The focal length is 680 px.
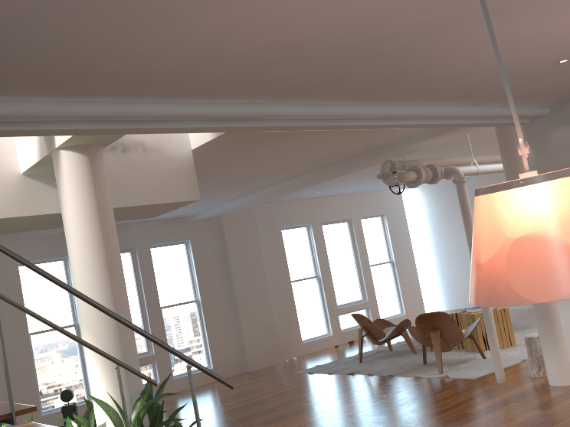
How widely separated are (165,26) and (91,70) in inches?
16.1

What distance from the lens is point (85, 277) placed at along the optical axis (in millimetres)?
4280

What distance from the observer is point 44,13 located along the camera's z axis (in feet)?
6.14

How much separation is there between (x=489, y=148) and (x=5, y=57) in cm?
922

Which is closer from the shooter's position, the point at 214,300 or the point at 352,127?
the point at 352,127

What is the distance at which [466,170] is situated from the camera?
7.50 meters

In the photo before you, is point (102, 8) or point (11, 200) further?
point (11, 200)

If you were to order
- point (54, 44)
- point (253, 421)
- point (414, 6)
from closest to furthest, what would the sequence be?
point (54, 44) < point (414, 6) < point (253, 421)

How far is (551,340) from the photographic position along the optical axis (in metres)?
6.40

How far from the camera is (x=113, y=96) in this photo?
273 centimetres

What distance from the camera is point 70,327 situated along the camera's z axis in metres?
9.75

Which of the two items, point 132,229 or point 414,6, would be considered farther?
point 132,229

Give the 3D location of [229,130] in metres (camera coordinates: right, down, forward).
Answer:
(-0.28, -0.41, 3.39)

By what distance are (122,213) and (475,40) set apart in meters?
3.62

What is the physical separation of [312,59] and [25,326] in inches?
309

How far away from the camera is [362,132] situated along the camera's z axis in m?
6.56

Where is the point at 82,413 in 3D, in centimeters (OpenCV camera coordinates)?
(-287, 284, 956)

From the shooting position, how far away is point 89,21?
198 cm

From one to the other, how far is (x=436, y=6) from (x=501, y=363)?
5.36 meters

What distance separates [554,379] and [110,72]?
216 inches

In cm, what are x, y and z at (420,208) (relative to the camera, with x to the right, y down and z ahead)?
(294, -11, 1474)

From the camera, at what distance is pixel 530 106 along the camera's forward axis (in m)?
4.74

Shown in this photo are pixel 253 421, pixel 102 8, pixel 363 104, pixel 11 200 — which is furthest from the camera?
pixel 253 421
